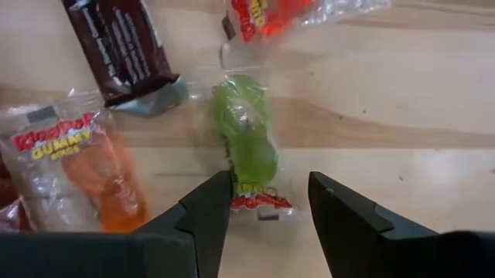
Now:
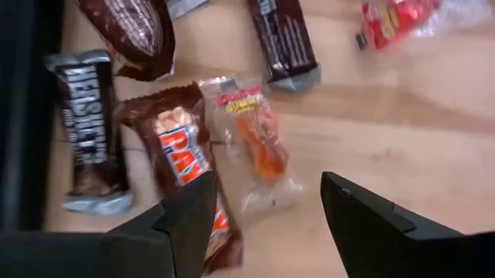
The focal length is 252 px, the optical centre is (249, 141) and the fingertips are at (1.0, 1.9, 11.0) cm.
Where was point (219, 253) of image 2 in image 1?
out of view
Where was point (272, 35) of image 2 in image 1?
[100, 38]
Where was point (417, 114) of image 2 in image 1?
[320, 131]
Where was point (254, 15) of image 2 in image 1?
[70, 11]
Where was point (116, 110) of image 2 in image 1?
out of view
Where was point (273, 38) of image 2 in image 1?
[102, 42]
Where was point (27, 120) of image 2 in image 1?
out of view
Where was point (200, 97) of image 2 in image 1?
out of view
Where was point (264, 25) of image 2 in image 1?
[86, 24]
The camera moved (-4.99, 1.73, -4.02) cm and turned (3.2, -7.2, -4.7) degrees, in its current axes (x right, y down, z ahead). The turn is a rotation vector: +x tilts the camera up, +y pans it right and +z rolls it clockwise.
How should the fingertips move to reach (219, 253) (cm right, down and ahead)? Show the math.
Same point in image 1: out of view, so can't triangulate
Depth by eye: about 13.4 cm
Right of the camera = (x - centre x) * depth / focal length = (219 - 249) * 13.4 / 252 = -1.6 cm
Down from the camera = (y - centre y) * depth / focal length = (253 - 141) * 13.4 / 252 = 6.0 cm
From the fingertips = (right, down, depth) - fingertips = (-1.6, 6.0, 13.4) - (1.0, 1.9, 11.0) = (-2.6, 4.1, 2.4) cm
Would the fingertips close on that exact spot? no
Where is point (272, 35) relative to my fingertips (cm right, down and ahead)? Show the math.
Same point in image 1: (100, 38)
Lens distortion: small
Corrected for the turn = (100, 38) rotated by (-3.2, 7.2, 4.7) degrees = (150, 50)
Parallax in x = 150 - 272 = -122 px
Pixels from centre = 150 - 249 = -99 px
Depth = (focal length * move right - pixels from centre * move ahead) / parallax = (252 * (-4.99) - (-99) * (-4.02)) / (-122) = (-1257.48 - 397.98) / (-122) = -1655.46 / (-122) = 13.6 cm
Right of the camera = (x - centre x) * depth / focal length = (272 - 249) * 13.6 / 252 = 1.2 cm
Down from the camera = (y - centre y) * depth / focal length = (35 - 141) * 13.6 / 252 = -5.7 cm
From the fingertips = (right, down, depth) - fingertips = (1.2, -5.7, 13.6) - (1.0, 1.9, 11.0) = (0.2, -7.6, 2.6) cm
Would the fingertips close on that exact spot? no
